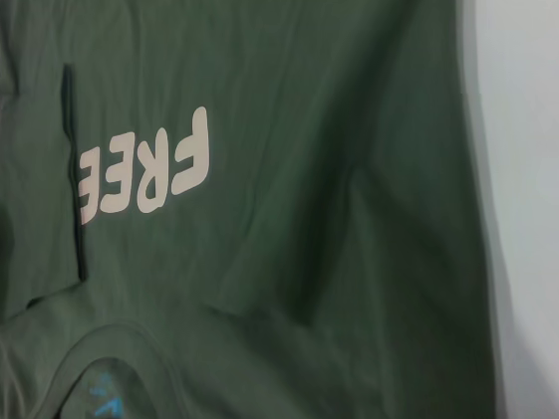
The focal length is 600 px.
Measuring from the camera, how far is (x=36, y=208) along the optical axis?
1.567 ft

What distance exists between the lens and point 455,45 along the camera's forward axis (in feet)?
0.770

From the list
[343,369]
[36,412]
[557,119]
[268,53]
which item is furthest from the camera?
[36,412]

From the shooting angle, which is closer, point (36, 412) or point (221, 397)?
point (221, 397)

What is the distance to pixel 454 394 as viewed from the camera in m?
0.206

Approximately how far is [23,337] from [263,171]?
27.0cm

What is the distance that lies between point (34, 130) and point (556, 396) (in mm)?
443

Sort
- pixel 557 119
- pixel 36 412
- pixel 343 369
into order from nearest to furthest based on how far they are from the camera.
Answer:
pixel 557 119 → pixel 343 369 → pixel 36 412

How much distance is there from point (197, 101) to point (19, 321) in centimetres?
24.4

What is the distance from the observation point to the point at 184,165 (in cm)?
34.7

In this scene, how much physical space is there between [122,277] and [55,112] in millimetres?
180

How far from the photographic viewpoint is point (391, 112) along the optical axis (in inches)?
9.77

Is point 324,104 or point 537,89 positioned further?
point 324,104

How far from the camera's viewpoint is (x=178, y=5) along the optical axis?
1.249 feet

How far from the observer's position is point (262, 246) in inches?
10.47

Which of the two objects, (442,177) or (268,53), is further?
(268,53)

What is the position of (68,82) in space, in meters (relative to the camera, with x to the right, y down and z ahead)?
(-0.166, -0.100, 0.477)

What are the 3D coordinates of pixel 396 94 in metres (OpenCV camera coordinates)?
(0.048, -0.047, 0.248)

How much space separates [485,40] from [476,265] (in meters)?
0.084

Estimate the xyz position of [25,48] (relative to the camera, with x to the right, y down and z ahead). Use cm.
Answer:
(-22.8, -14.5, 54.8)

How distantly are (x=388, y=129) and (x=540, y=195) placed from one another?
68 millimetres

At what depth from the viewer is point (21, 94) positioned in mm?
536

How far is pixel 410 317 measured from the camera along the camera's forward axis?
219 mm
